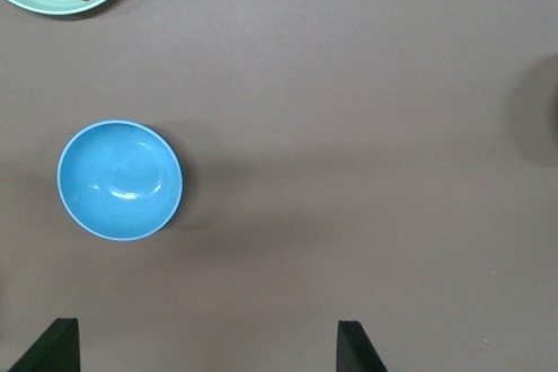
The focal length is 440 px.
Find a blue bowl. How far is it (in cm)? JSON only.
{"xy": [120, 171], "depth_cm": 50.3}
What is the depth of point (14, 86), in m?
0.50
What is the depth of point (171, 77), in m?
0.50
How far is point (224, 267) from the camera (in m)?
0.55
